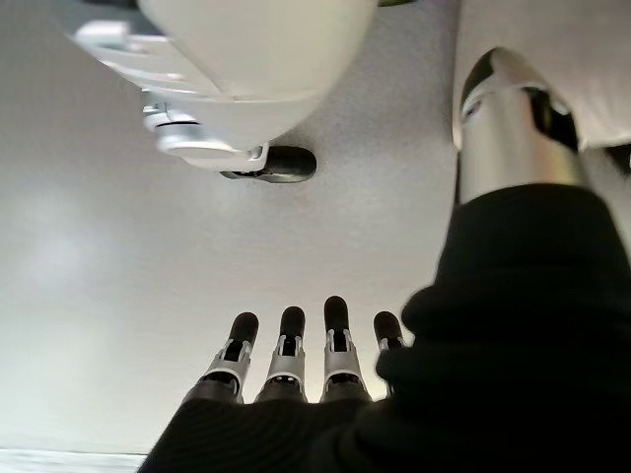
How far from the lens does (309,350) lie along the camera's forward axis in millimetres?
602

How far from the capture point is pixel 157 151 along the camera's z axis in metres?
0.546

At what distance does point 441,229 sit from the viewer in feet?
1.774

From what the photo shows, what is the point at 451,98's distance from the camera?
19.64 inches

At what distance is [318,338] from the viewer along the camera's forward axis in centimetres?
59.6

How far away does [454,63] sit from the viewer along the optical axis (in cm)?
48.7
